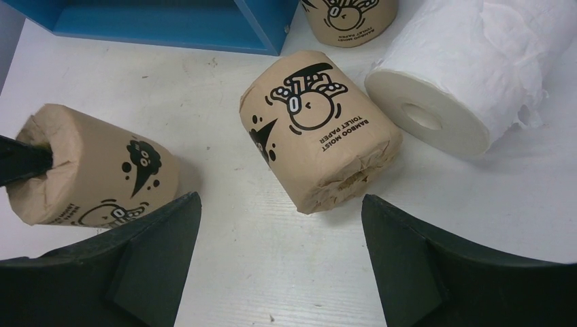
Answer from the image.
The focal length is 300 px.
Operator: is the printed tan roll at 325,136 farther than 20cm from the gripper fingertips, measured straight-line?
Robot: no
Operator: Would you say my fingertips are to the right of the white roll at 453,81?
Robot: no
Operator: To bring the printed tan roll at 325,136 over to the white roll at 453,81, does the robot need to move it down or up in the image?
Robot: up
